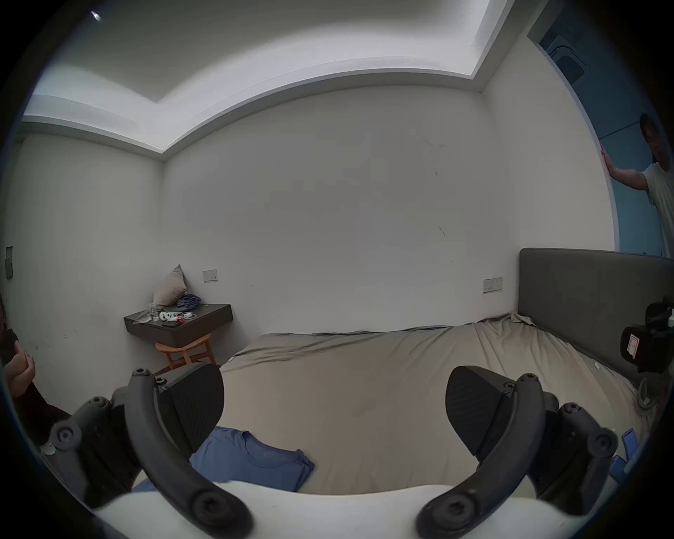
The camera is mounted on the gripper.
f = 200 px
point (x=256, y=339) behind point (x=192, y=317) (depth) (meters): 0.23
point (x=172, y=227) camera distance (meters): 1.49
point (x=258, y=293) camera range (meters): 1.41
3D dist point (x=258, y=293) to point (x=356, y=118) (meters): 1.48
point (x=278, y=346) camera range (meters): 1.20
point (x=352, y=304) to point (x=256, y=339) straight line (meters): 0.75
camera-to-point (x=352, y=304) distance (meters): 1.31
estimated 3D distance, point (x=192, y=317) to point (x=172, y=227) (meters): 1.04
